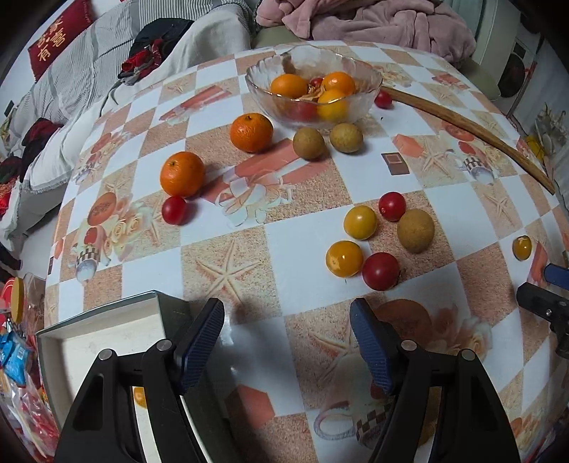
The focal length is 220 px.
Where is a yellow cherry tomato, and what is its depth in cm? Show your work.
Position in the image: (344, 258)
Endpoints: (325, 259), (363, 259)
Apparent span = 363 − 325 = 38 px
Actual span ≈ 2.2 cm
Depth = focal length × actual span / apparent span = 220 × 2.2 / 38 = 12.7 cm
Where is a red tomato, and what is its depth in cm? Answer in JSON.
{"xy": [392, 204], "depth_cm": 13.3}
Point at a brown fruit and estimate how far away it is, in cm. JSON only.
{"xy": [415, 227], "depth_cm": 11.9}
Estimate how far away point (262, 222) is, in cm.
15.4
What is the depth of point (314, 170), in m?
0.167
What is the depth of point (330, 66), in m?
0.189
